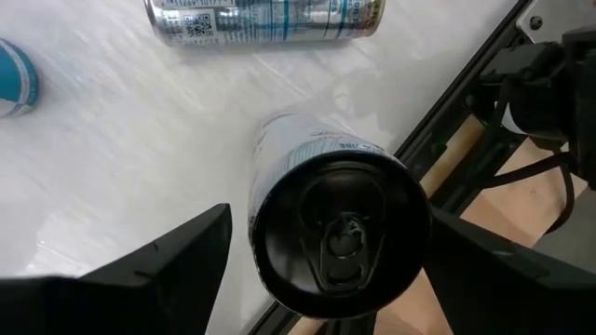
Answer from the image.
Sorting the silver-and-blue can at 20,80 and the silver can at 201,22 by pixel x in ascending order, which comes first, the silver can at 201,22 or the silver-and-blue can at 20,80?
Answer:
the silver-and-blue can
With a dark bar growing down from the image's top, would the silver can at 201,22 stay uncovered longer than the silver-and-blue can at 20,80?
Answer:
no
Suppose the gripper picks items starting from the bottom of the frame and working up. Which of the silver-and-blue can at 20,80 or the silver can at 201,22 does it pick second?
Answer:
the silver can
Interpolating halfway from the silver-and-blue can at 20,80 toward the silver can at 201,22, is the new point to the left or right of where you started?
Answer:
right
